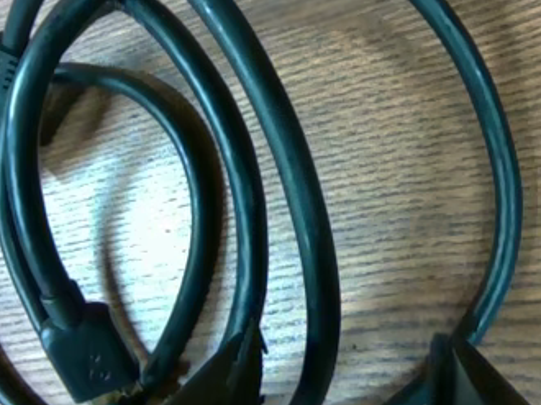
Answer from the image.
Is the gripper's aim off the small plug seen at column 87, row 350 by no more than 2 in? Nope.
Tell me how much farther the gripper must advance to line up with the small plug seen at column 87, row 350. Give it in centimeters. Approx. 2.0 cm.
